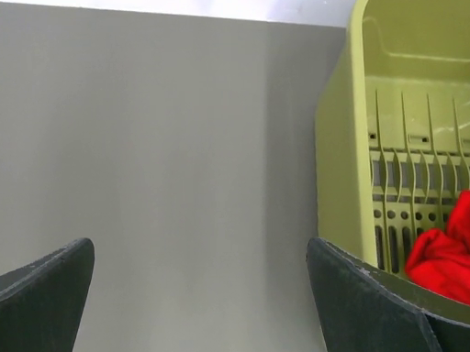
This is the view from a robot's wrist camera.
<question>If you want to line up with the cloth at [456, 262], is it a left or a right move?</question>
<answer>Pretty sure it's right.</answer>
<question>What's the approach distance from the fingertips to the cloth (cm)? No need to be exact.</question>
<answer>8 cm or so.</answer>
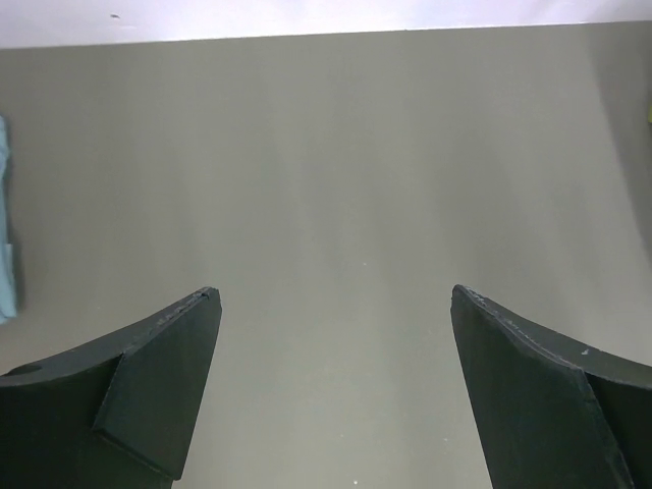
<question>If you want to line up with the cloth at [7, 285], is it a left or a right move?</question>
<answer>Pretty sure it's left.</answer>
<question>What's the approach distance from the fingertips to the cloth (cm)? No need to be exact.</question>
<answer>11 cm or so.</answer>
